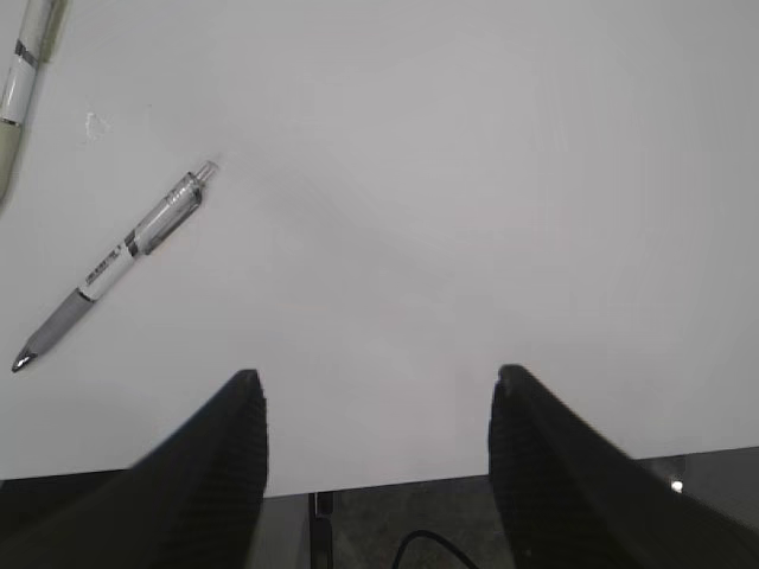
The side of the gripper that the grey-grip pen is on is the left.
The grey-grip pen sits 30.7 centimeters from the camera.
